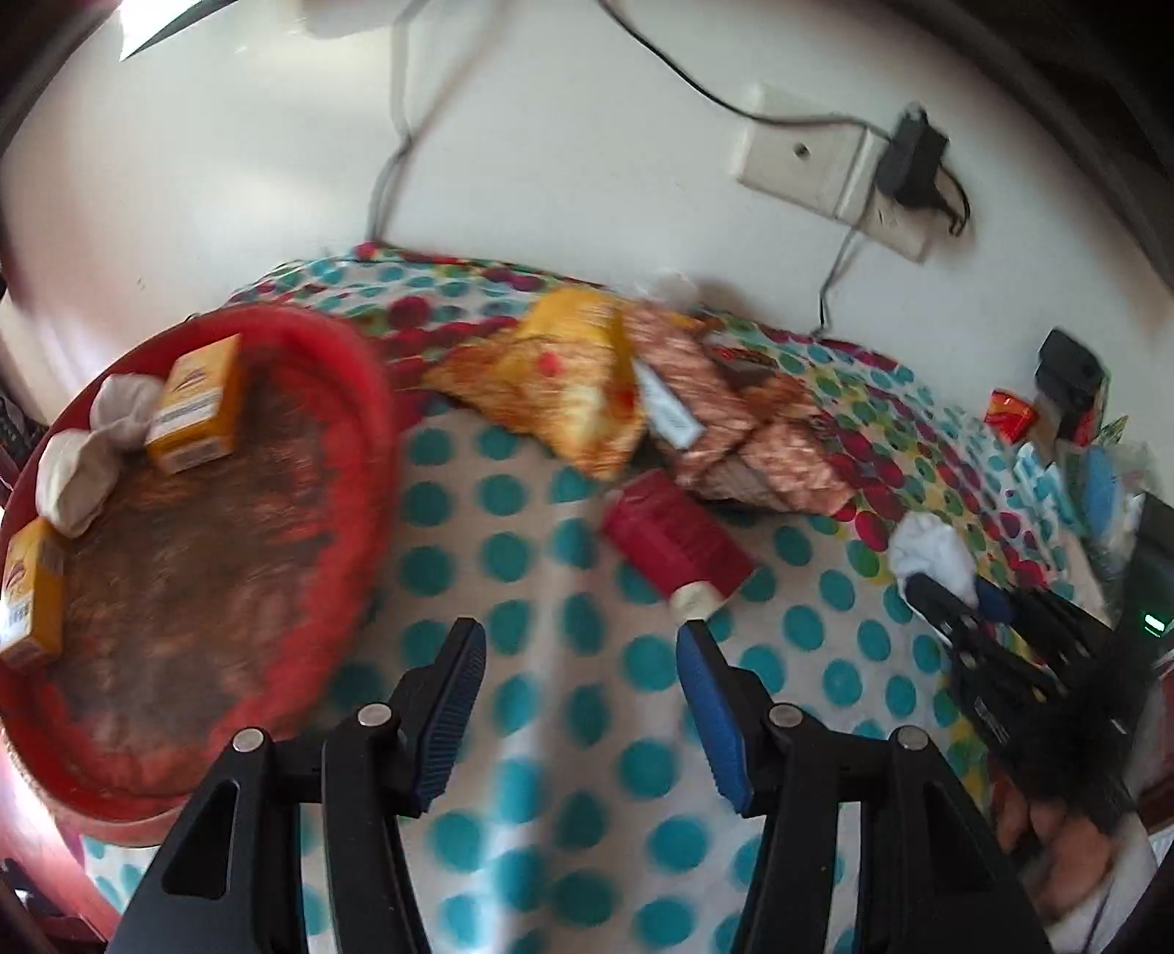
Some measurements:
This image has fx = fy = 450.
To bring the dark red carton at (676, 544) to the round red tray at (351, 412), is the motion to the right or to the left in the image?
Answer:
Left.
To get to the yellow crinkled bag at (566, 381) in this view, which way must the round red tray at (351, 412) slide, left or right?
Answer:
Right.
Looking at this image, is the dark red carton at (676, 544) too wide for a gripper whose fingers open to 0.09 meters?
Answer:
No.
To be placed on the yellow crinkled bag at (566, 381), does the dark red carton at (676, 544) have to go down or up in the frame?
Answer:
Up.
